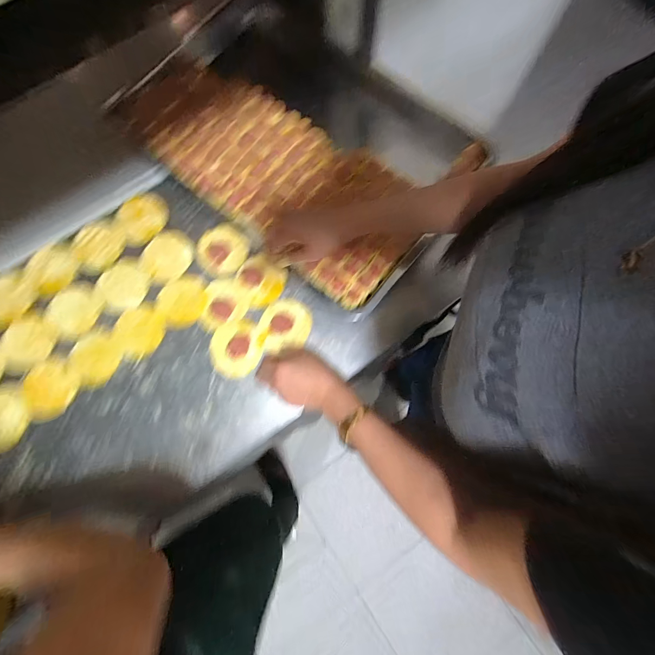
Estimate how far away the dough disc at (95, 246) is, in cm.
57.9
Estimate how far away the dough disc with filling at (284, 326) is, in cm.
53.1
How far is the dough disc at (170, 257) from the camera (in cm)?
56.5
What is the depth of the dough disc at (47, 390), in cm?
52.1
